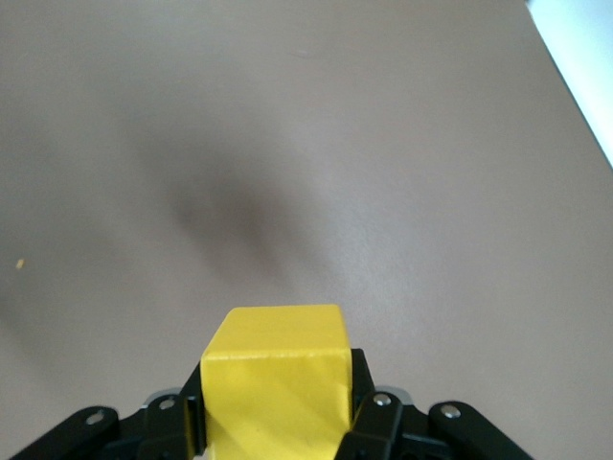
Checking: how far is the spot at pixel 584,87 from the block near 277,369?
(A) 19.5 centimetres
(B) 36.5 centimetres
(B) 36.5 centimetres
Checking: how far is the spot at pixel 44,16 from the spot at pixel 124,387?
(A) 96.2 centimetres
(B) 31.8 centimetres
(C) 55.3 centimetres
(B) 31.8 centimetres
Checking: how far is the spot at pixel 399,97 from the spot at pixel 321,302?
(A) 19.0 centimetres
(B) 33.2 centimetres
(A) 19.0 centimetres
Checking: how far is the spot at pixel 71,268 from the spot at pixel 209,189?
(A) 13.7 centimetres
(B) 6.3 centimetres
(A) 13.7 centimetres
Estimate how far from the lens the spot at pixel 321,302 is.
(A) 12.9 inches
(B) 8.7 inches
(A) 12.9 inches
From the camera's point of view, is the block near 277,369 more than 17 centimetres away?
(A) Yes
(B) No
(B) No
